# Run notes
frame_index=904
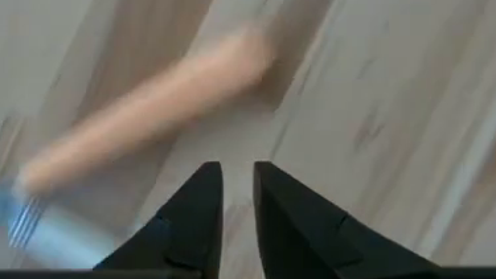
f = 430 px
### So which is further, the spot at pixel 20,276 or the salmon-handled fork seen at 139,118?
salmon-handled fork seen at 139,118

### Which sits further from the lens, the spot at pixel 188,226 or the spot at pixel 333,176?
spot at pixel 333,176

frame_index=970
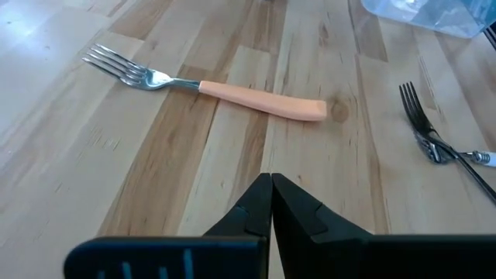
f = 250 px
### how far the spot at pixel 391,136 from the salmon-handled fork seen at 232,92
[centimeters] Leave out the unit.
15.3

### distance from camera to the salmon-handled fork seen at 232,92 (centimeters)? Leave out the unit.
21.5

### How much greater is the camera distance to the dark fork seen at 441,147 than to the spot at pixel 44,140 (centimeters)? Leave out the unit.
6.1

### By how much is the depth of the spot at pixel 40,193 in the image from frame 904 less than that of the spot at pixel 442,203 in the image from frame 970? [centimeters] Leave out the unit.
3.4

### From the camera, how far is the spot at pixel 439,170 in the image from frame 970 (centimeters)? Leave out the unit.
22.0

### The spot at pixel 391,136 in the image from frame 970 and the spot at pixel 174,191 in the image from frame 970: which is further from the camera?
spot at pixel 391,136 in the image from frame 970

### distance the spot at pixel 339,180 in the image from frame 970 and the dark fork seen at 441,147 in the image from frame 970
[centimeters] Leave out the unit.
11.8

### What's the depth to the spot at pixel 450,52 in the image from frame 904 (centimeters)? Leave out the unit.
18.7

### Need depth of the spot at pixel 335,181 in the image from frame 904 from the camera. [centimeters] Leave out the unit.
18.7

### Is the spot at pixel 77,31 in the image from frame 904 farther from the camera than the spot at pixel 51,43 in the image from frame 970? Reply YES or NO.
NO

